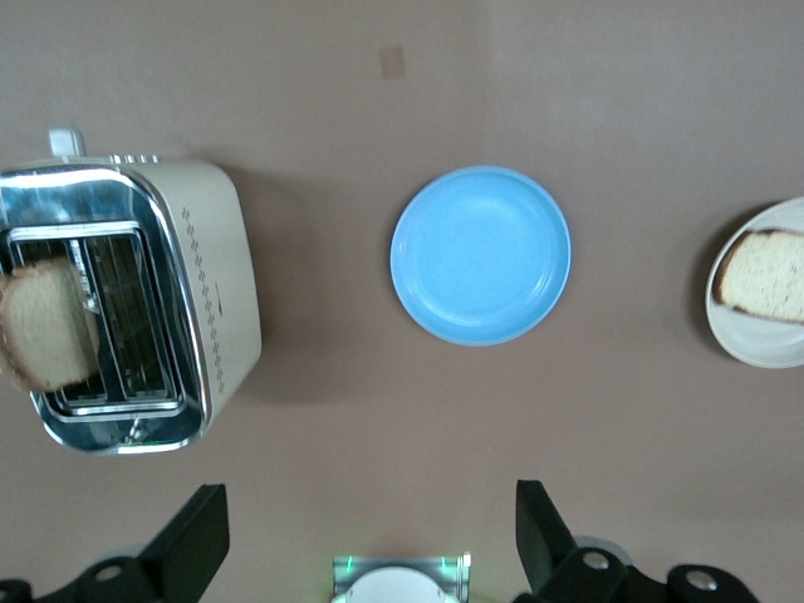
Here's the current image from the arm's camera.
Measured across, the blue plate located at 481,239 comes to 7.8 inches.
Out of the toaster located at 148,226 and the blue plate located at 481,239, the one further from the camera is the blue plate.
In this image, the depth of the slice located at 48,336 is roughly 14.9 inches.
